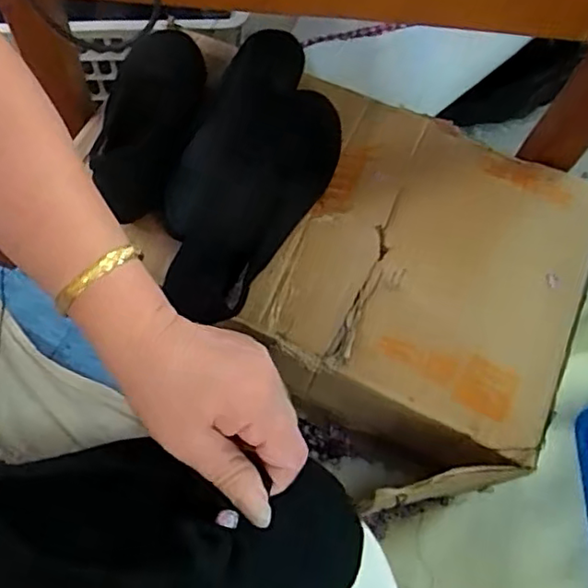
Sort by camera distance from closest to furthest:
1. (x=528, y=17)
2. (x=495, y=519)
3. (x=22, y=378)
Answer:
1. (x=22, y=378)
2. (x=528, y=17)
3. (x=495, y=519)

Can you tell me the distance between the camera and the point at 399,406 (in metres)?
0.606

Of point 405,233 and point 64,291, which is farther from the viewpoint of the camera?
point 405,233

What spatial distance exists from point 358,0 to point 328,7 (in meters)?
0.028

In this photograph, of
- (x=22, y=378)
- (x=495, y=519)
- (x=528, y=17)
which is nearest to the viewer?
(x=22, y=378)

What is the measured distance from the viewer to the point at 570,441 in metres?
0.873

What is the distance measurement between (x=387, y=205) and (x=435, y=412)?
20.4 centimetres

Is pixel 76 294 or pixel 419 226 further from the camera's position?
pixel 419 226

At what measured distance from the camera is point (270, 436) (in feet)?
1.078

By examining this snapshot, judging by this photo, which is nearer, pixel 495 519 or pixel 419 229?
pixel 419 229

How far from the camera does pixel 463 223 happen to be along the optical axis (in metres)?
0.631

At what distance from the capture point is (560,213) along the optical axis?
0.643 metres

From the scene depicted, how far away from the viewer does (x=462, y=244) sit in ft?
2.049

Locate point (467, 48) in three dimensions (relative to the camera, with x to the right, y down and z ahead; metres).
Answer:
(0.245, -0.350, 0.867)

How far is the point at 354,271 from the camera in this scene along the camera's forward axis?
60.6 cm

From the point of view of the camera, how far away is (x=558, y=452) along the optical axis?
0.869 m

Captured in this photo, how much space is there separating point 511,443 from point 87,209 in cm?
43.7

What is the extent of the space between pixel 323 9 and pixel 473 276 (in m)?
0.291

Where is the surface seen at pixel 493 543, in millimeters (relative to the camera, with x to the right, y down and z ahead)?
(247, 310, 838)

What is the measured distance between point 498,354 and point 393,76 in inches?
20.83

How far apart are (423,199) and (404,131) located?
8.8cm

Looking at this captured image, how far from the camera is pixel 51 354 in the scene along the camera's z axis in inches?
16.29

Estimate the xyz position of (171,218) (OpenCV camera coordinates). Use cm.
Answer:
(-12.1, -7.5, 58.8)
